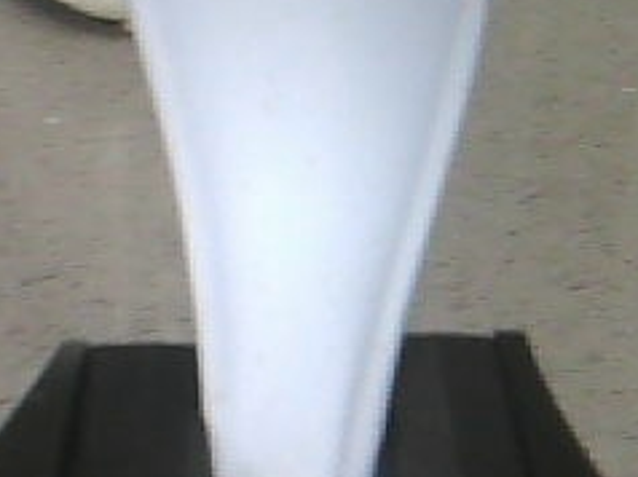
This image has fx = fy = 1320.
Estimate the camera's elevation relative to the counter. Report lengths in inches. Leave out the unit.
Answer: 12.4
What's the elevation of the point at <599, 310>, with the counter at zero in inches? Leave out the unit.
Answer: 0.0
